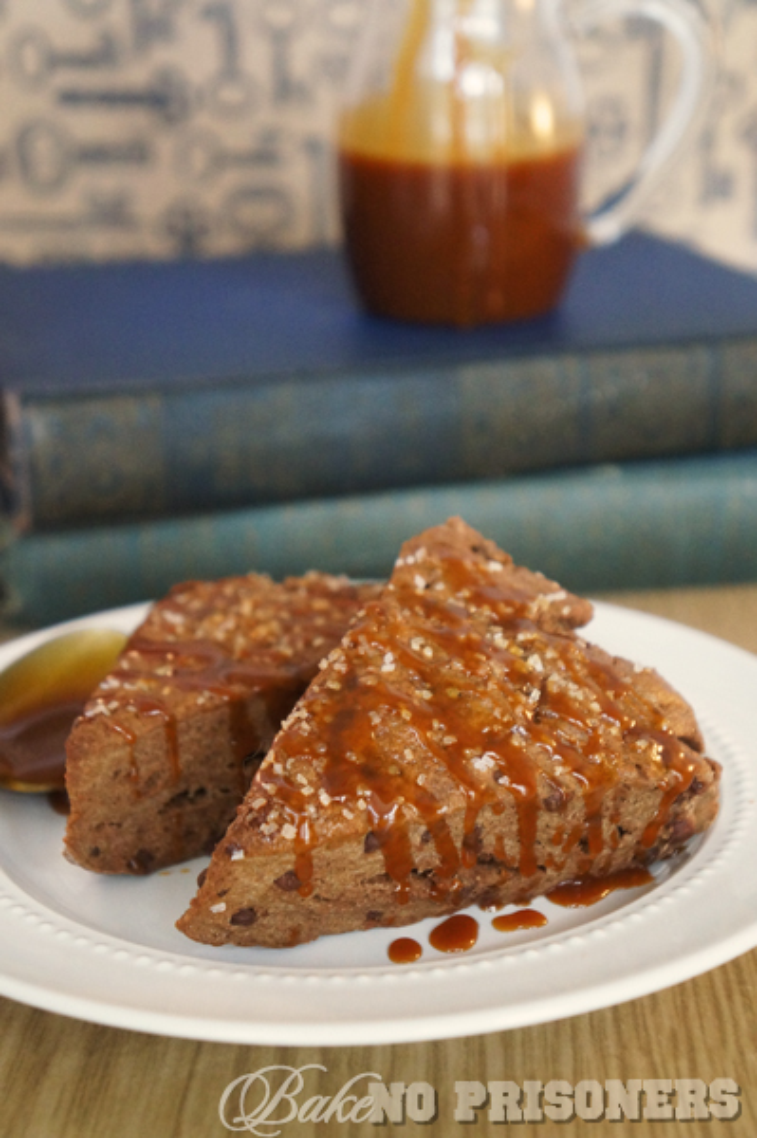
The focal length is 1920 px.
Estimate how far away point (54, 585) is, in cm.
50.6
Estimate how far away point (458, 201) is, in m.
0.503
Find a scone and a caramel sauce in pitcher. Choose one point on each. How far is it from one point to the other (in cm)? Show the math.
Scone: at (456, 763), depth ~ 36.1 cm
Caramel sauce in pitcher: at (461, 236), depth ~ 50.9 cm
Gap in the image plane ~ 12.5 cm
Depth gap = 50.9 - 36.1 = 14.8 cm
Straight-line distance = sqrt(gap in the image plane**2 + depth gap**2) = sqrt(12.5**2 + 14.8**2) = 19.4 cm
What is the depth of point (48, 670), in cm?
44.1
